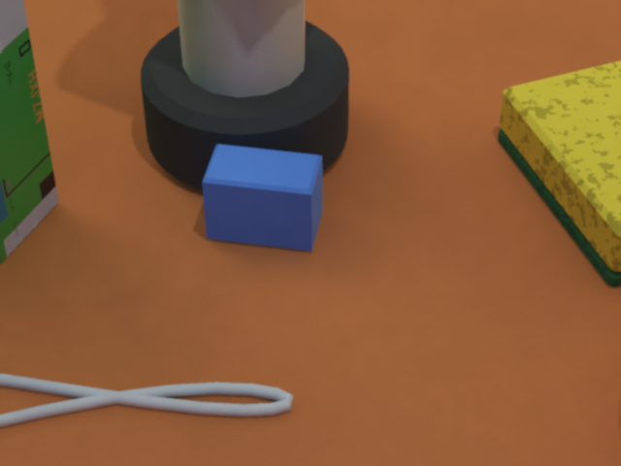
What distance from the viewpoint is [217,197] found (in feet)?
1.496

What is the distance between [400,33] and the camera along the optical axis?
0.563 metres

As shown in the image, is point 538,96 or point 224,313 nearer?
point 224,313

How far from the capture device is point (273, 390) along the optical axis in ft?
1.363

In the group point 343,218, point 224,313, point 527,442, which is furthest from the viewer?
point 343,218

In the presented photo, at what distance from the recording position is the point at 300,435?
40.7 centimetres

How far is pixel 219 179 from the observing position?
0.452 metres

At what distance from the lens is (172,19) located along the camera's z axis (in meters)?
0.572

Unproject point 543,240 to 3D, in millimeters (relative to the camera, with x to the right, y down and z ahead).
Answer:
(80, 2, 470)

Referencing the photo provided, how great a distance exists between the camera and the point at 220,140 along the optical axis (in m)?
0.467

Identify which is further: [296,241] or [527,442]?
[296,241]

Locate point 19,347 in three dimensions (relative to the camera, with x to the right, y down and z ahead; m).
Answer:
(-0.092, 0.036, 0.435)

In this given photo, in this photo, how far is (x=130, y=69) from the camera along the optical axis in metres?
0.546

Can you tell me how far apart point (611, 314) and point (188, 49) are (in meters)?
0.168

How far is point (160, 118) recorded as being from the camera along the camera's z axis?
47.7cm

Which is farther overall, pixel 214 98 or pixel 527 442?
pixel 214 98

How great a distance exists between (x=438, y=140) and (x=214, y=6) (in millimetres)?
107

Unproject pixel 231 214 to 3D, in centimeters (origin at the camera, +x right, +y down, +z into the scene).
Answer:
(-2.7, -0.6, 46.0)

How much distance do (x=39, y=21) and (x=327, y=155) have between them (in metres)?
0.157

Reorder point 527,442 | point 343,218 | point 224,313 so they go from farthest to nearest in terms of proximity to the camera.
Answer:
1. point 343,218
2. point 224,313
3. point 527,442

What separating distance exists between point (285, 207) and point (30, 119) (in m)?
0.089

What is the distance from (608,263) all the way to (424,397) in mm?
80
